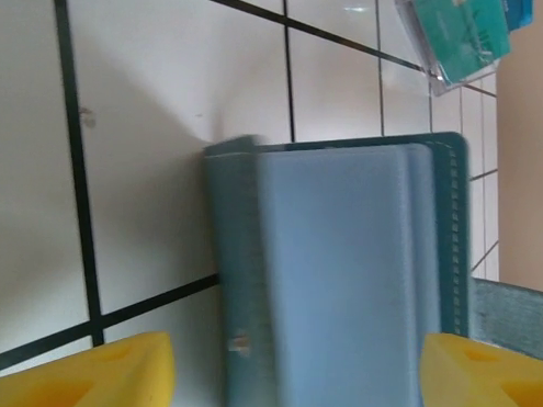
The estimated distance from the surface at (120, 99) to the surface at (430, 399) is 11.0 cm.
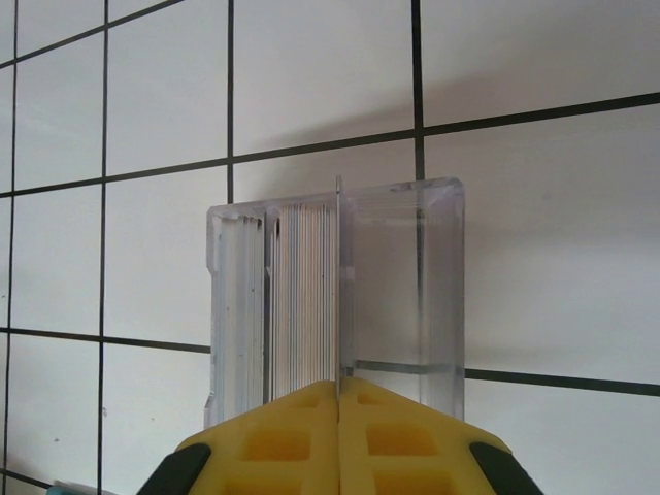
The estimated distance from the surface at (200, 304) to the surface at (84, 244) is 10.4 cm.
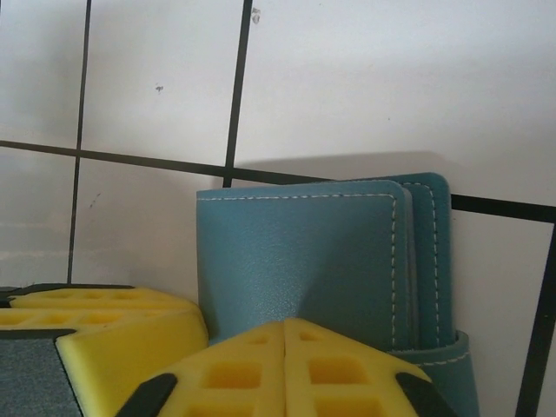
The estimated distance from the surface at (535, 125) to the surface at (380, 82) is 4.0 cm.
